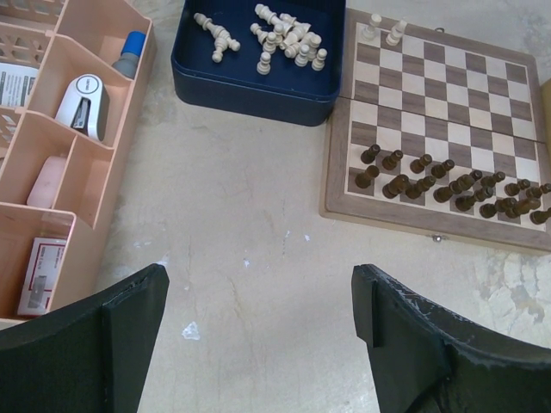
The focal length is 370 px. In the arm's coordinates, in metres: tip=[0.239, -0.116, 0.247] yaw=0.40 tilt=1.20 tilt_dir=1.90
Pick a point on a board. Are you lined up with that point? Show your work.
Board: at (441, 99)
Spot straight below the gripper: (233, 317)
Error right in the image ~ 0.246 m
Error up in the image ~ 0.266 m
Image right, in the arm's axes = (cos(yaw), sin(yaw)) = (cos(0.40), sin(0.40)) = (0.921, 0.389)
Image up, in the arm's axes = (-sin(yaw), cos(yaw)) = (-0.389, 0.921)
Move = error right * image right + error up * image up = 0.246 * (0.921, 0.389) + 0.266 * (-0.389, 0.921) = (0.123, 0.341) m
New position = tip + move = (0.239, -0.116) + (0.123, 0.341) = (0.362, 0.225) m
Distance to move = sqrt(0.123**2 + 0.341**2) = 0.363 m
Lined up (within 0.02 m)? 0.363 >= 0.02, so no
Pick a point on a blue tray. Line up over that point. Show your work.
Blue tray: at (292, 95)
Spot straight below the gripper: (233, 317)
Error right in the image ~ 0.048 m
Error up in the image ~ 0.224 m
Image right, in the arm's axes = (cos(yaw), sin(yaw)) = (cos(0.40), sin(0.40)) = (0.921, 0.389)
Image up, in the arm's axes = (-sin(yaw), cos(yaw)) = (-0.389, 0.921)
Move = error right * image right + error up * image up = 0.048 * (0.921, 0.389) + 0.224 * (-0.389, 0.921) = (-0.043, 0.225) m
New position = tip + move = (0.239, -0.116) + (-0.043, 0.225) = (0.196, 0.109) m
Distance to move = sqrt((-0.043)**2 + 0.225**2) = 0.229 m
Lined up before moving (within 0.02 m)? 0.229 >= 0.02, so no
